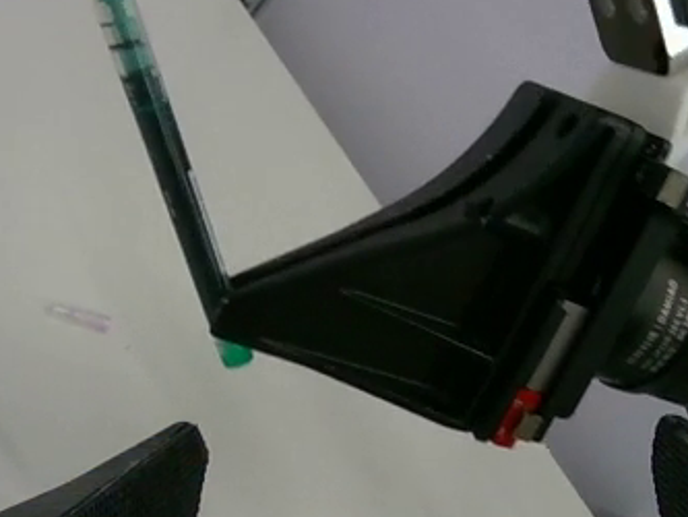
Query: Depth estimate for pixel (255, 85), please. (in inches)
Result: 32.5 in.
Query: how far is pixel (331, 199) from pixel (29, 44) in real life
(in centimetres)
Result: 28.4 cm.
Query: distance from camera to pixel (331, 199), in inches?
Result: 30.8 in.
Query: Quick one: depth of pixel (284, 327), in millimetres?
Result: 229 mm.
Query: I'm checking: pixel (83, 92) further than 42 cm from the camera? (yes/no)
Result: Yes.
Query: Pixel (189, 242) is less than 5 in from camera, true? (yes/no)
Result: No.
